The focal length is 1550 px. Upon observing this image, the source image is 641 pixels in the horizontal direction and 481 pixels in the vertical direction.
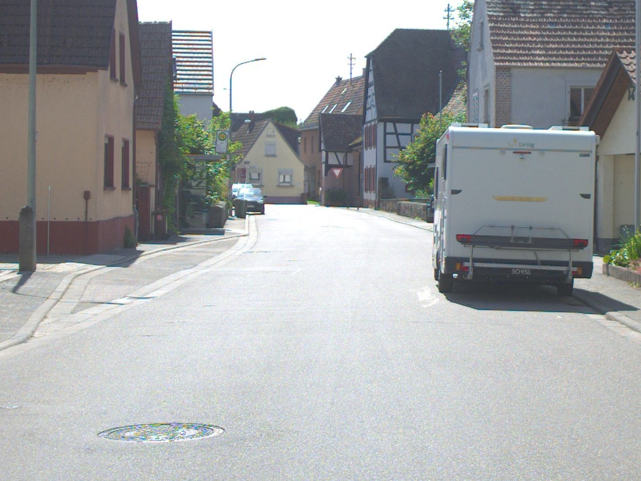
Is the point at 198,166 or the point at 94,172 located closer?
the point at 94,172

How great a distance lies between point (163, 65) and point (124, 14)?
11.7m

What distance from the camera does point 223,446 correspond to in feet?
31.7

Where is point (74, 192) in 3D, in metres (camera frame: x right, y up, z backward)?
(-5.88, 1.15, -37.10)

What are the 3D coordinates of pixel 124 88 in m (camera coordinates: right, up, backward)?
(-4.93, 3.80, -38.95)

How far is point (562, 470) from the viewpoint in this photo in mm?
8798

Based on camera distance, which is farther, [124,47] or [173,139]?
[173,139]

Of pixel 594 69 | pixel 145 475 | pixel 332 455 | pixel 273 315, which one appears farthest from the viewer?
pixel 594 69

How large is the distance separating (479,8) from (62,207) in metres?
31.1

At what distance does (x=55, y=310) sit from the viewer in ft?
70.8

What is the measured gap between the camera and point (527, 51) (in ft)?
175

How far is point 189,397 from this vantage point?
39.4ft

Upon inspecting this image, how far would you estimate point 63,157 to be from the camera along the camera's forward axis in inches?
1460

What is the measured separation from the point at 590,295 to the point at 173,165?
25789 millimetres

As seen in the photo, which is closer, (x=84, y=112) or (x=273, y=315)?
(x=273, y=315)

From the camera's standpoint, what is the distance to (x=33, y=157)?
36985mm

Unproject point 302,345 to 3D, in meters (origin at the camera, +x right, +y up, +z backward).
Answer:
(-0.19, -1.10, -16.33)

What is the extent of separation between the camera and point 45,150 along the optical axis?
30378mm

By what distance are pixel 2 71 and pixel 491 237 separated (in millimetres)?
17279

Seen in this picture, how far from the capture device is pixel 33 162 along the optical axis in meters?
37.0

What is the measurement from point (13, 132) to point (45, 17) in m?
2.97

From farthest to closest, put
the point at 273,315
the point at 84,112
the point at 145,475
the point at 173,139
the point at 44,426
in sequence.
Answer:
the point at 173,139, the point at 84,112, the point at 273,315, the point at 44,426, the point at 145,475

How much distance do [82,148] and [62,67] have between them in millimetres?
1955
